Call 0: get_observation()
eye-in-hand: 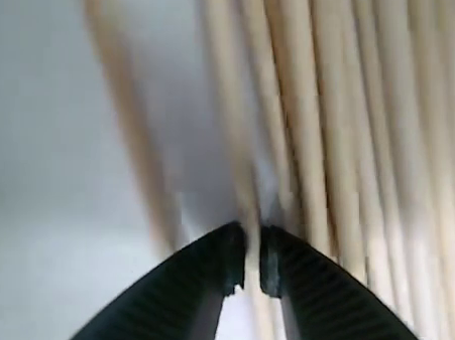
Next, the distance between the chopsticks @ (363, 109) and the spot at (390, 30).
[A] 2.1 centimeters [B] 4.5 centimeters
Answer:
A
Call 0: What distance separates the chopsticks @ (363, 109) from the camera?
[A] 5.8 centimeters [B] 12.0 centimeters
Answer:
B
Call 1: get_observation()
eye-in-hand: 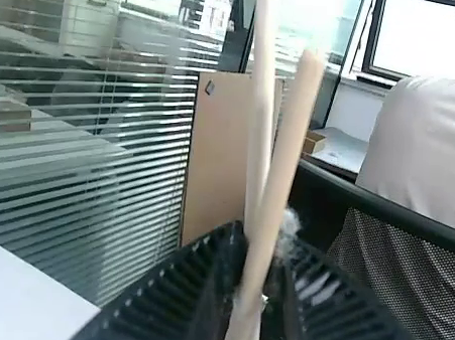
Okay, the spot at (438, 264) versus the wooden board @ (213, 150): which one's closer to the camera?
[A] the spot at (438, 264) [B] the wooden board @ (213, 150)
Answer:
A
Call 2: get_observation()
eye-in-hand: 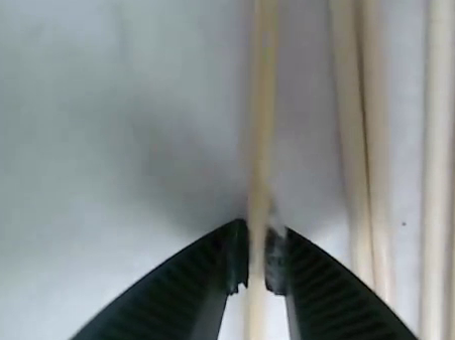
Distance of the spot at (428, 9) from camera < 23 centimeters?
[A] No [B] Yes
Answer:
B
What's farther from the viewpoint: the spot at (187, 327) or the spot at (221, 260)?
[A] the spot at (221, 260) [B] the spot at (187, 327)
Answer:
A
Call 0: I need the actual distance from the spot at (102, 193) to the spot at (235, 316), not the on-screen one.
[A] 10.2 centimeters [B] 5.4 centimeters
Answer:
B
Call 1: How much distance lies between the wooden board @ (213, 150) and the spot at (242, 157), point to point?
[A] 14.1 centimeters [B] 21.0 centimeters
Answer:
A
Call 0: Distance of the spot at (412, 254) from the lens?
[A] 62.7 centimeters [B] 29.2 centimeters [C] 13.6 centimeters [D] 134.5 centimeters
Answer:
C
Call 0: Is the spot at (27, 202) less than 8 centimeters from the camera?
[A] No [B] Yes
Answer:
A
